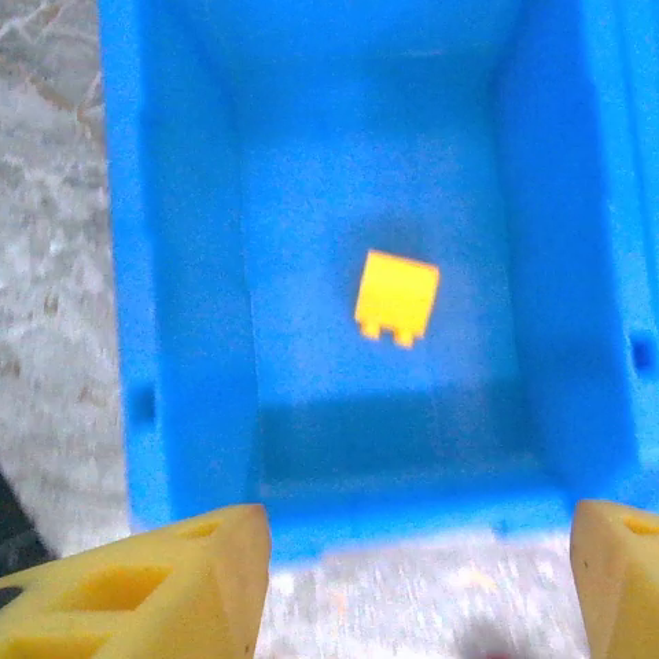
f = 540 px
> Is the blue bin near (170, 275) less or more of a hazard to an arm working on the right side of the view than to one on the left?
less
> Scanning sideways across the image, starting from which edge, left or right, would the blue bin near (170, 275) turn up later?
right
